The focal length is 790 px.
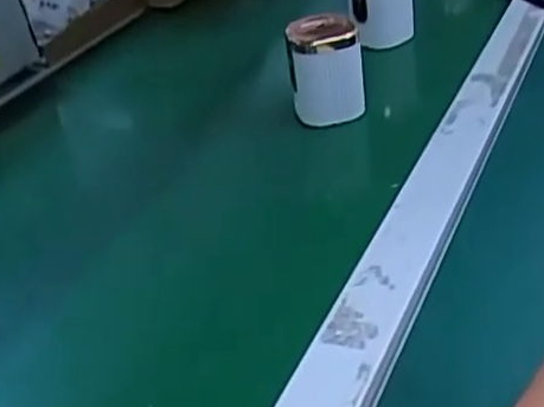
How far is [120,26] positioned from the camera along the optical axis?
0.88 meters

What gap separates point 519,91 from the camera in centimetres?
62.8

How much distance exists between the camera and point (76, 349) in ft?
2.21

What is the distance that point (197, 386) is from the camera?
0.70 meters

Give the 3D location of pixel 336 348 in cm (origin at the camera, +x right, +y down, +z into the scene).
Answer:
(3.3, 7.5, 40.9)

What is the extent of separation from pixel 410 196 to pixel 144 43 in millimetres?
513

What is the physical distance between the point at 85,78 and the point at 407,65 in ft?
1.10

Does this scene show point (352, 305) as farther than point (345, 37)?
No

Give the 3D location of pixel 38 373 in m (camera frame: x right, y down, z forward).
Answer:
(-0.197, 0.144, 0.679)

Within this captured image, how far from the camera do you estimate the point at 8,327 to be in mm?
664

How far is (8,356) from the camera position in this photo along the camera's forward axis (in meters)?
0.67

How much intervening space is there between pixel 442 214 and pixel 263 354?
261 millimetres

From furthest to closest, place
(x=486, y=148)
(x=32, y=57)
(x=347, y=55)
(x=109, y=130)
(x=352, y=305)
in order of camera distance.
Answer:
(x=109, y=130) → (x=32, y=57) → (x=347, y=55) → (x=486, y=148) → (x=352, y=305)

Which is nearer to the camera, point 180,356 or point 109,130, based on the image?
point 180,356

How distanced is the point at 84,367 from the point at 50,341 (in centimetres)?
3.7

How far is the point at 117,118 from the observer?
0.90 meters

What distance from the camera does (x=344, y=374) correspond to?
15.43 inches

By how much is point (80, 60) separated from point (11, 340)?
0.33 metres

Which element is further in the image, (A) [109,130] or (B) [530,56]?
(A) [109,130]

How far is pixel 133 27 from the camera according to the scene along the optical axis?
89.8cm

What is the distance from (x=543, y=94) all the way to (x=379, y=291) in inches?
10.66

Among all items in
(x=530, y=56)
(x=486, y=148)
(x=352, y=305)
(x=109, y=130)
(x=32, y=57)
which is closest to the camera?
(x=352, y=305)

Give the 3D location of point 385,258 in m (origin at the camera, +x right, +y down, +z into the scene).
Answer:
(0.067, 0.033, 0.466)
